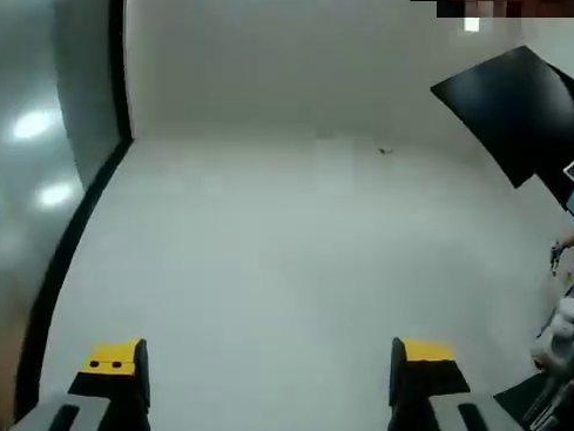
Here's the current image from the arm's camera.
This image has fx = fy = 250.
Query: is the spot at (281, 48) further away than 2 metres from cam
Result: No.
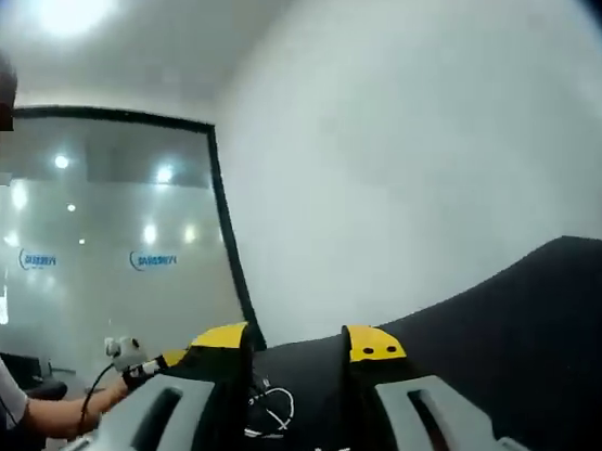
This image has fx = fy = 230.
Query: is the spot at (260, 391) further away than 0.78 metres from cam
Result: No.
